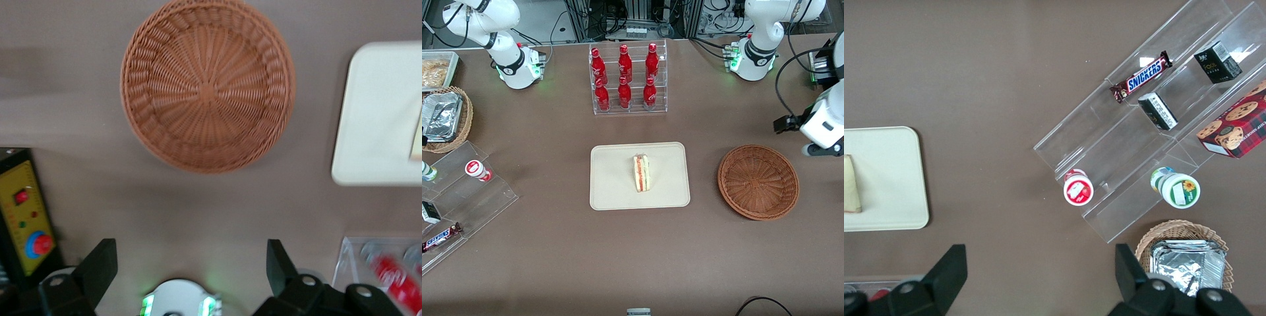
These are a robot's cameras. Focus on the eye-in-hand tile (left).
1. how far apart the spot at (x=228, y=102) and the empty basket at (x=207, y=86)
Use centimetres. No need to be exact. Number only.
5
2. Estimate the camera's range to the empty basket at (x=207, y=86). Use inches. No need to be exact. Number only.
18
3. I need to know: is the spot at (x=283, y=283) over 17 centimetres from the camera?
No
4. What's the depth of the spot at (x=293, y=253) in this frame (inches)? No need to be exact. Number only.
24
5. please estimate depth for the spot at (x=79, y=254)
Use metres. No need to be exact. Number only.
0.65
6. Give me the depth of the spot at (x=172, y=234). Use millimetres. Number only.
616
